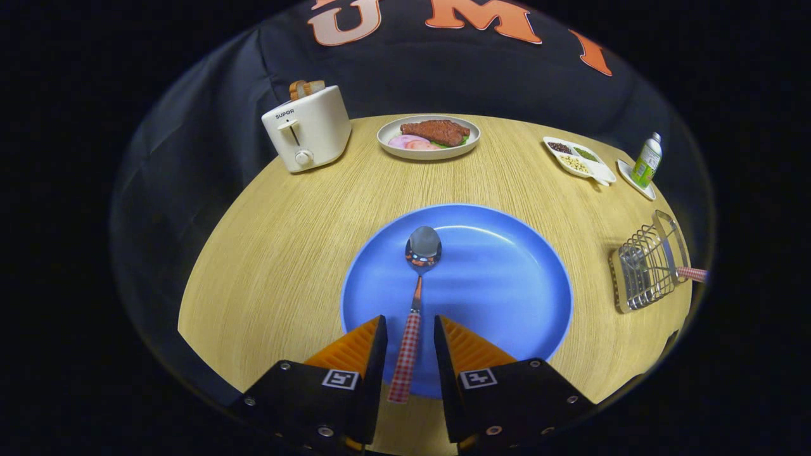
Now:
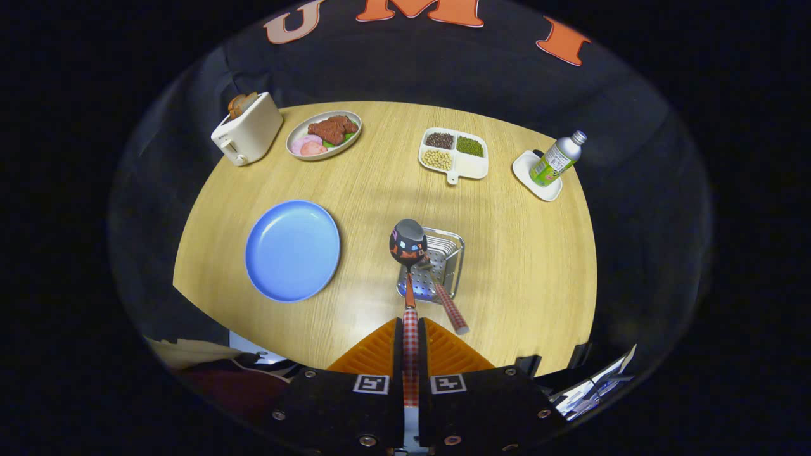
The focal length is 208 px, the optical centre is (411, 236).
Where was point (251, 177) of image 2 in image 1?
[320, 186]
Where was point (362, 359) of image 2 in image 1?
on the gripper
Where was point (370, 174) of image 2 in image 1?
[520, 177]
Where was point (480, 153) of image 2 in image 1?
[596, 160]
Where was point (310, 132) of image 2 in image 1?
[406, 132]
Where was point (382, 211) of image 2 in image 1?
[562, 217]
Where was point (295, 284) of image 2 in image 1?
hidden
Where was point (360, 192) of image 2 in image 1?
[524, 197]
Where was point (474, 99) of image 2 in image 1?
[549, 115]
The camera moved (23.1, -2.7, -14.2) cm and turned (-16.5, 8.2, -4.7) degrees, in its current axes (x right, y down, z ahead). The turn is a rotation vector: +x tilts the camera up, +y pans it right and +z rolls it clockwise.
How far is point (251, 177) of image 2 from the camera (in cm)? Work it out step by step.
Match in image 1: (320, 186)
Lens distortion: too large to triangulate
Depth by eye ≈ 40.2 cm
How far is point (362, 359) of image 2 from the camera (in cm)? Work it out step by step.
Match in image 1: it moves with the camera, so can't triangulate
Depth by eye ≈ 8.4 cm
